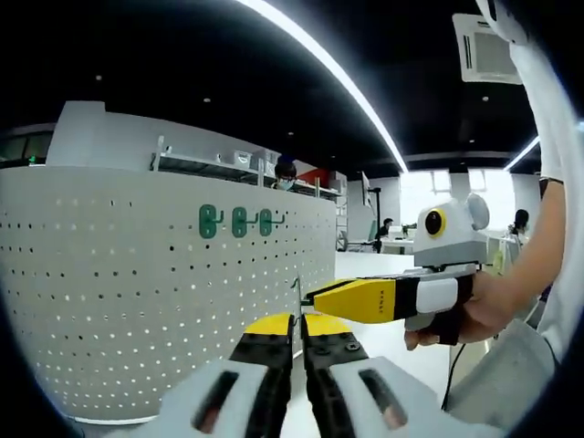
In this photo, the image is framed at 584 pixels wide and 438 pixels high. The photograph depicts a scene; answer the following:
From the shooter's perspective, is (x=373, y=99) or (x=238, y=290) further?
(x=373, y=99)

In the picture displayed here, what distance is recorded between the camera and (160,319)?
17.4 centimetres

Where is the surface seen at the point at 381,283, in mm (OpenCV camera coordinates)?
(49, 34, 99)

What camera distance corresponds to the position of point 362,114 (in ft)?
9.06

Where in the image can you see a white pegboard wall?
[137, 301]

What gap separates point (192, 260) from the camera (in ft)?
0.72

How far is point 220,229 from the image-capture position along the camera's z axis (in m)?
0.25

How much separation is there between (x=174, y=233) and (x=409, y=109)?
11.885ft

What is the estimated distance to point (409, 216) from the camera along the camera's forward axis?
4.87m

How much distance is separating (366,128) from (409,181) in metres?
2.77

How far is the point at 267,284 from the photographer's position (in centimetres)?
31.8

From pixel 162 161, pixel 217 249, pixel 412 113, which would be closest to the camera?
pixel 217 249

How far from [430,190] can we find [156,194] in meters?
6.17

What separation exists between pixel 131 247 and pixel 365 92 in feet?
10.05

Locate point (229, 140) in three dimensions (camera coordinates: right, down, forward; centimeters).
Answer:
(-112.9, -141.4, 297.0)

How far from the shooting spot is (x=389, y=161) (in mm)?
4566

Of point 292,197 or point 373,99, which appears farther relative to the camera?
point 373,99

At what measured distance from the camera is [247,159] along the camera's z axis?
2645 mm
